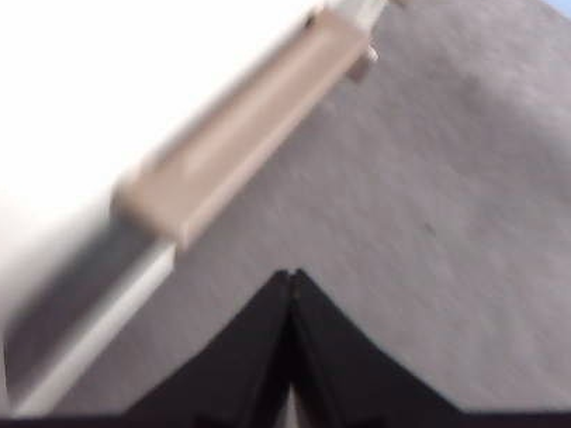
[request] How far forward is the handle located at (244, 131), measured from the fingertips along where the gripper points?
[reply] 11.3 centimetres
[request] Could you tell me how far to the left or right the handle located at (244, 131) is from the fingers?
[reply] left 1.7 centimetres
